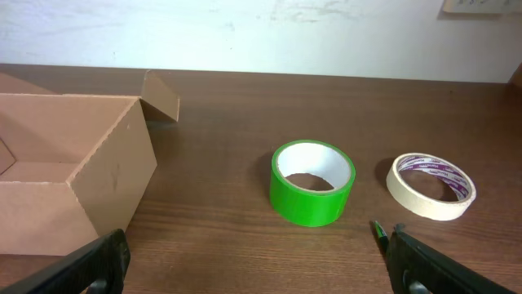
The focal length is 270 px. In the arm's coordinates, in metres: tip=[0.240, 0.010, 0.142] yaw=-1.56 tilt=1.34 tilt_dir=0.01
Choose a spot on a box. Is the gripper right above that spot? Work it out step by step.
Box: pixel (51, 207)
Where the gripper would land: below the picture
Offset right in the picture ~ -0.157 m
Offset up in the picture ~ 0.075 m
Picture right, in the arm's axes = (cos(yaw), sin(yaw)) = (cos(-1.56), sin(-1.56)) = (0.011, -1.000)
Picture up, in the arm's axes = (-sin(yaw), cos(yaw)) = (1.000, 0.011)
Move = offset right * picture right + offset up * picture up = -0.157 * (0.011, -1.000) + 0.075 * (1.000, 0.011) = (0.073, 0.158) m
Goal = tip + move = (0.240, 0.010) + (0.073, 0.158) = (0.313, 0.168) m
Length of the move = sqrt(0.073**2 + 0.158**2) = 0.174 m
Lined up (within 0.02 m)? 0.174 >= 0.02, so no
